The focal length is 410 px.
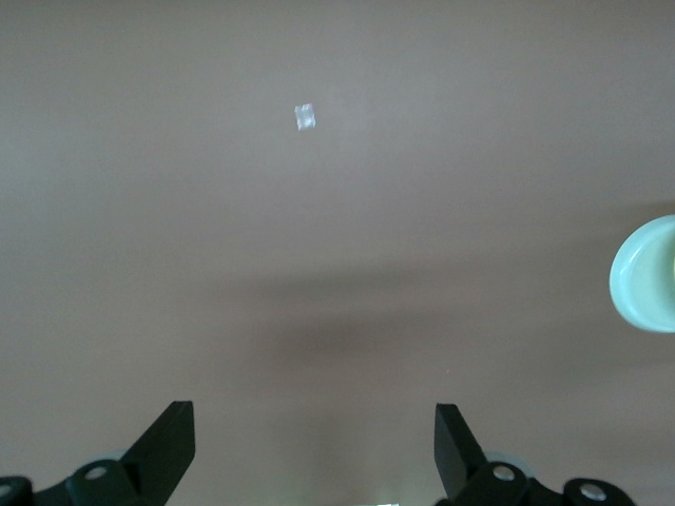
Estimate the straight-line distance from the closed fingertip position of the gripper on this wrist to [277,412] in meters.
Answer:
0.545

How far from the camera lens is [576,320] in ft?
2.048

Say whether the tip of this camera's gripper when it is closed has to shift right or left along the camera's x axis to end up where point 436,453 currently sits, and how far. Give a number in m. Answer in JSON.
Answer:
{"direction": "right", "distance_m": 0.045}

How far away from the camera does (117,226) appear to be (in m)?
0.611

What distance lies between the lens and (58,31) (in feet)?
1.833

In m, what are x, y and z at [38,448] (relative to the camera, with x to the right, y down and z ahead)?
(-0.514, 0.325, 0.689)

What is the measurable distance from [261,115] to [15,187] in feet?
1.261

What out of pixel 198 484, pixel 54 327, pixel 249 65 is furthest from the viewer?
pixel 198 484

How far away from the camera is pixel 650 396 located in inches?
25.47

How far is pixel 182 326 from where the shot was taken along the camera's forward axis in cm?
64.0

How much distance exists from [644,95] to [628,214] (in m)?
0.164

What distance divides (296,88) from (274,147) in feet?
0.283

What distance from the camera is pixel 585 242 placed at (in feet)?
1.969

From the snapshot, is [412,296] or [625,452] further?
[625,452]

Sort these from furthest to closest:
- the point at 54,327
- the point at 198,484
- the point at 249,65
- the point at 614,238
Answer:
the point at 198,484, the point at 54,327, the point at 614,238, the point at 249,65

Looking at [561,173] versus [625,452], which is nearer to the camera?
[561,173]

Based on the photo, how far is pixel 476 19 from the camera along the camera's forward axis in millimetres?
544

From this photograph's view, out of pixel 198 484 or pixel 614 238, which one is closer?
pixel 614 238

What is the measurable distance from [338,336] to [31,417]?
1.755 feet

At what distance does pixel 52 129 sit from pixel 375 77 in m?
0.470

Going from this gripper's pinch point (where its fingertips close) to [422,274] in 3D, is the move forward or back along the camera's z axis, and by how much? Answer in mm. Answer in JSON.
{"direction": "forward", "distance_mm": 451}

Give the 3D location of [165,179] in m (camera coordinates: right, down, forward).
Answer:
(-0.257, -0.114, 0.595)

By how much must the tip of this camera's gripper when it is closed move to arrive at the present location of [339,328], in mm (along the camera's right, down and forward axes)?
(8, 47, 470)

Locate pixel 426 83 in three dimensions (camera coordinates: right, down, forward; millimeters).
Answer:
(118, -240, 562)

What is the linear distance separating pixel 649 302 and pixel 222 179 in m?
0.653

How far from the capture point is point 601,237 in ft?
1.963

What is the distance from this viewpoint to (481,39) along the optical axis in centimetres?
54.9
